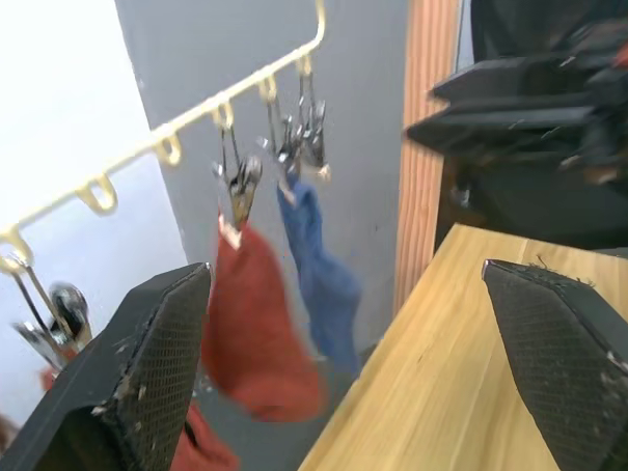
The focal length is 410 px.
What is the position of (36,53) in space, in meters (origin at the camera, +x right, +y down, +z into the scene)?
(-0.490, -0.322, 0.713)

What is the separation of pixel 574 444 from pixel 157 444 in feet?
0.237

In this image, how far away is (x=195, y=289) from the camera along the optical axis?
93 millimetres

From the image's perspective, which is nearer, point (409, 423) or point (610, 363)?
point (610, 363)

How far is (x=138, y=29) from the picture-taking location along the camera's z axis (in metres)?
0.797

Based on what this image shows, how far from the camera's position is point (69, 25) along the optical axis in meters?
0.743

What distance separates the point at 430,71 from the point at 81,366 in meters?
0.393

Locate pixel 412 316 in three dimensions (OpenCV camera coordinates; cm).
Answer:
(10.1, 8.3, 41.5)

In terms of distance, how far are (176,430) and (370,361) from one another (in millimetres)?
313

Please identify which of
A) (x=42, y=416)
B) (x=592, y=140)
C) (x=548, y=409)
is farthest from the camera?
(x=592, y=140)

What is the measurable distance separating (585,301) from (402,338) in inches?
13.13

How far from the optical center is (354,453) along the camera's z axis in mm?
298

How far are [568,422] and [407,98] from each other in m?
0.377

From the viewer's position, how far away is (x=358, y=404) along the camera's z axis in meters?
0.333

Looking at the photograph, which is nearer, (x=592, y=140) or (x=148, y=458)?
(x=148, y=458)

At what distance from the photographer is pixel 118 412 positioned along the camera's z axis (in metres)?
0.058

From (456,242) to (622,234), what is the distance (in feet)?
1.642

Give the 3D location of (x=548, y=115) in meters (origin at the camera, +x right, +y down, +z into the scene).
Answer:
(0.087, -0.045, 0.149)

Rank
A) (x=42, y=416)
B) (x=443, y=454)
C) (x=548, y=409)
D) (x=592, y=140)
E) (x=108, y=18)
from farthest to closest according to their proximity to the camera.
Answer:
1. (x=108, y=18)
2. (x=443, y=454)
3. (x=592, y=140)
4. (x=548, y=409)
5. (x=42, y=416)

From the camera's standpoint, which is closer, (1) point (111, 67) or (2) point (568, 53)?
(2) point (568, 53)

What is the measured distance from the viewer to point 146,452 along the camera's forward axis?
0.213ft

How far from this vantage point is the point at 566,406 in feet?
0.235

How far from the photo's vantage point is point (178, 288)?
83mm
